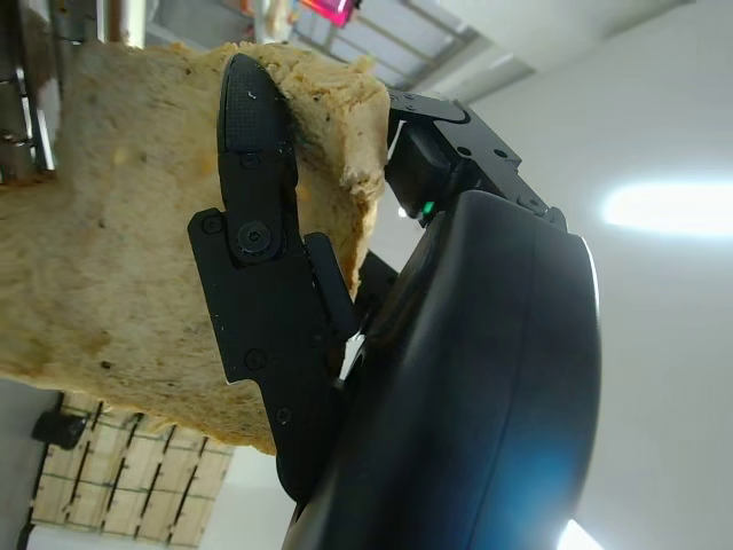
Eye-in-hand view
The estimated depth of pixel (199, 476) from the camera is 310.1 cm.
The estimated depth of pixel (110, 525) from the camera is 312.6 cm.
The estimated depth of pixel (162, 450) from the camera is 298.5 cm.
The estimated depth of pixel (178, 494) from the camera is 312.7 cm.
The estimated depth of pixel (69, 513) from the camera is 300.4 cm.
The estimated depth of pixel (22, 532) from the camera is 286.2 cm.
